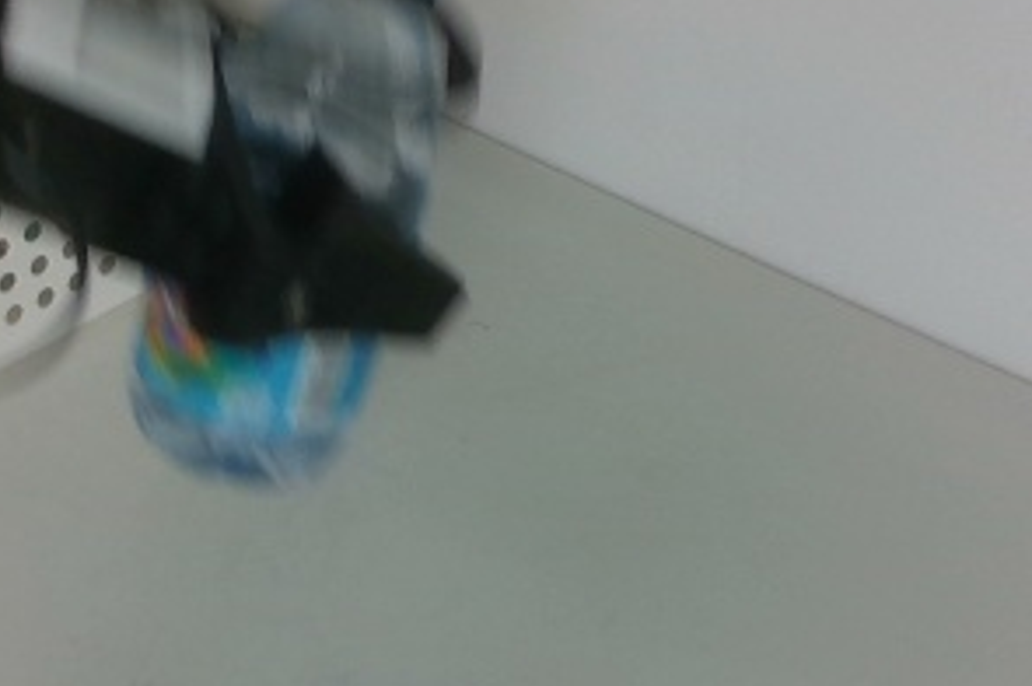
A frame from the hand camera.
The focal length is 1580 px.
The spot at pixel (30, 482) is 0.0cm above the work surface.
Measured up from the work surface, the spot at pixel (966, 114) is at 10.4cm.
